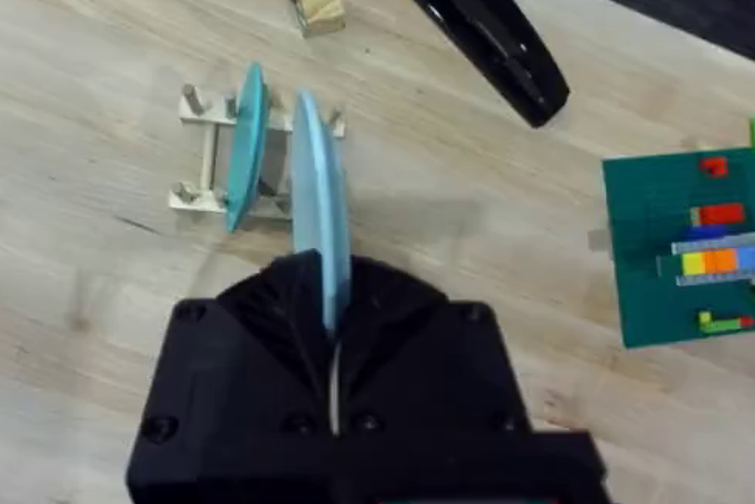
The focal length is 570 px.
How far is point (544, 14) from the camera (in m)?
0.483
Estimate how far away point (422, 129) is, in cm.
46.4
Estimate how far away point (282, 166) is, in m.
0.446
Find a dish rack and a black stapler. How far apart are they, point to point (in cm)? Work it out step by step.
Dish rack: pixel (213, 152), depth ~ 43.3 cm
Black stapler: pixel (484, 27), depth ~ 43.8 cm
Gap across the image ~ 23.0 cm
Depth gap = 43.8 - 43.3 = 0.5 cm
Distance = sqrt(gap across the image**2 + depth gap**2) = sqrt(23.0**2 + 0.5**2) = 23.0 cm
